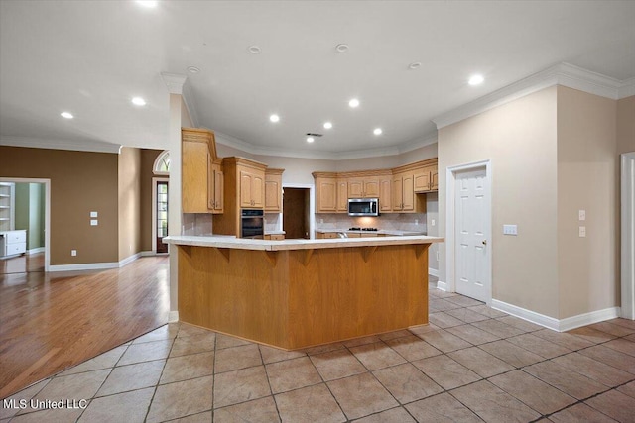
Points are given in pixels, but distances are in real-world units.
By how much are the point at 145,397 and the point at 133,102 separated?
3.97 meters

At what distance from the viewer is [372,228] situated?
699cm

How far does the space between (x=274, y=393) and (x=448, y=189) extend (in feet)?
12.6

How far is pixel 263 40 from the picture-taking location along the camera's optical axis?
2.59 metres

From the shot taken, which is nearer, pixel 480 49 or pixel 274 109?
pixel 480 49

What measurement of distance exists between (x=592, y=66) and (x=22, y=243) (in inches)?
523

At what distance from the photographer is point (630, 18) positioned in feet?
7.54

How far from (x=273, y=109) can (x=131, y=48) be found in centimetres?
195

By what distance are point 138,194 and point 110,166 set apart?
192cm

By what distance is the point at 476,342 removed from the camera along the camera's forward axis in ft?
9.27

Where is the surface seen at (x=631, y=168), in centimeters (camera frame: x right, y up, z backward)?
(381, 52, -339)

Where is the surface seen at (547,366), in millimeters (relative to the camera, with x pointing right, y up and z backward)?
(1969, -1327, -2393)

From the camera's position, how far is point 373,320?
9.87 feet

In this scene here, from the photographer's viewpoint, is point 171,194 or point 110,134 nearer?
point 171,194

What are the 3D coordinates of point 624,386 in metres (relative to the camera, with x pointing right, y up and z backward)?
(2.32, -1.33, -2.11)

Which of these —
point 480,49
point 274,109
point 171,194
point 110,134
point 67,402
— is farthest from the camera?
point 110,134

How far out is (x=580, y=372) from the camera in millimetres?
2291

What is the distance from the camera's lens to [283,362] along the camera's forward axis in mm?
2461

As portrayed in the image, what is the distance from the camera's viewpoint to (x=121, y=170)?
22.4ft

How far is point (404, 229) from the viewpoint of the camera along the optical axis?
6.48 metres

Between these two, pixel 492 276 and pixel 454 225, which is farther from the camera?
pixel 454 225

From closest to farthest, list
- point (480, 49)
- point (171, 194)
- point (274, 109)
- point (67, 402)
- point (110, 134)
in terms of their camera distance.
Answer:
point (67, 402), point (480, 49), point (171, 194), point (274, 109), point (110, 134)

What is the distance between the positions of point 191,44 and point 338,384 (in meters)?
3.26
